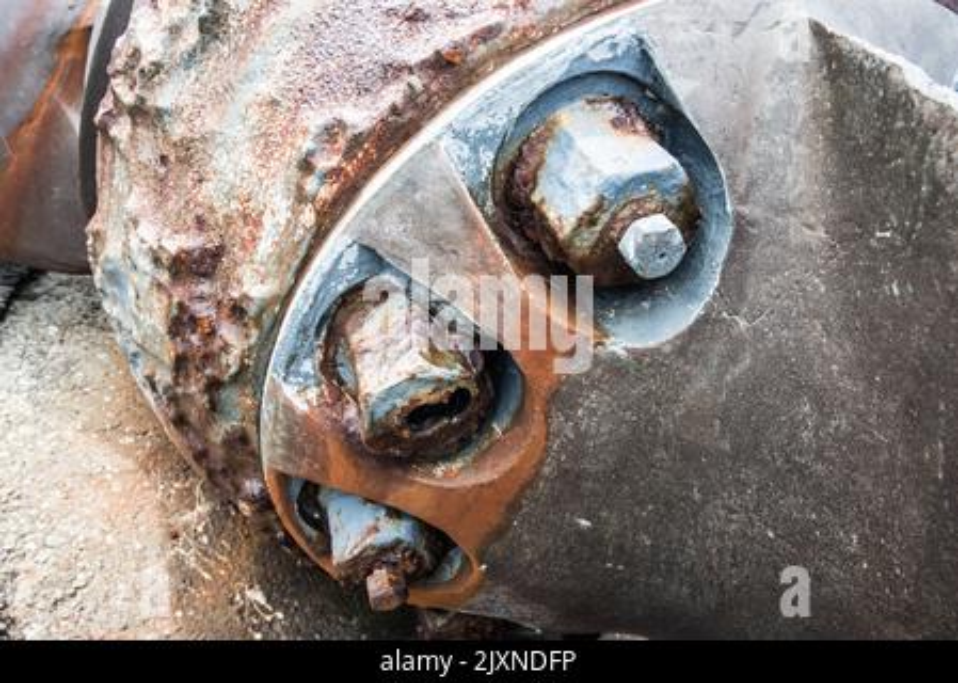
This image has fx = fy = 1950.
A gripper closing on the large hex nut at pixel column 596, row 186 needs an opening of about 88mm.
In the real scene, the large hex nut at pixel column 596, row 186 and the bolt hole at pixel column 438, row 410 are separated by 135mm, point to point.
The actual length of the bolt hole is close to 34mm.
